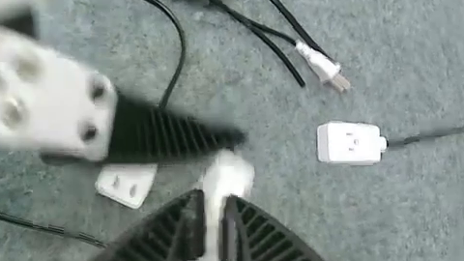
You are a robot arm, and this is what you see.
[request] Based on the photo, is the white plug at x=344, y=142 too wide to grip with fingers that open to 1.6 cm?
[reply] yes
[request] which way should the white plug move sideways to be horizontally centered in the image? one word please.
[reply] left
